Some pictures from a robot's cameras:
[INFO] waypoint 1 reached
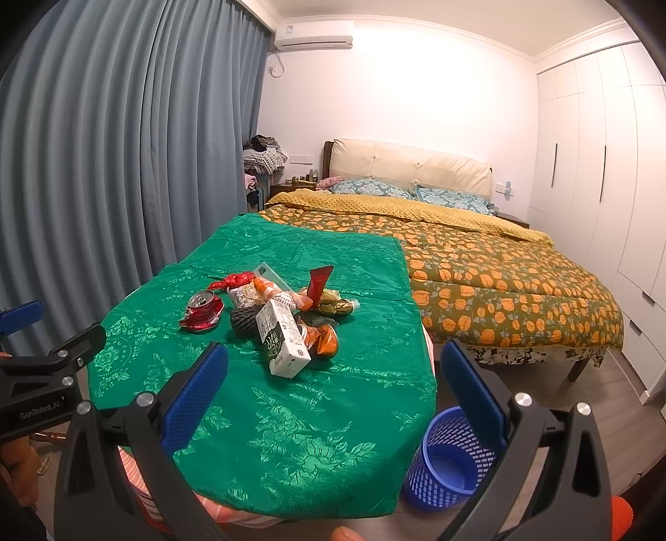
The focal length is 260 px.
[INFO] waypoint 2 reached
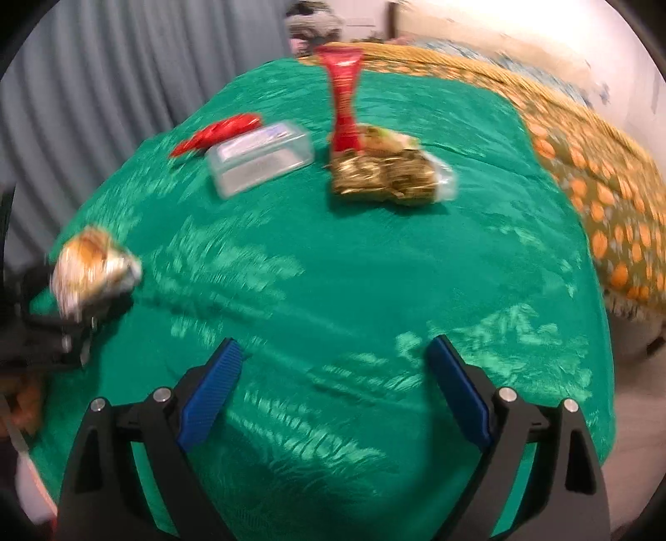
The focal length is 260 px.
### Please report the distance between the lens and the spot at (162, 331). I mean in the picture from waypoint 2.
13.2 centimeters.

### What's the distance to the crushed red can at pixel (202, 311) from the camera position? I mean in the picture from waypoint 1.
40.5 centimeters.

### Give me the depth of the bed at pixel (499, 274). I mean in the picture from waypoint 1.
73.4 centimeters.

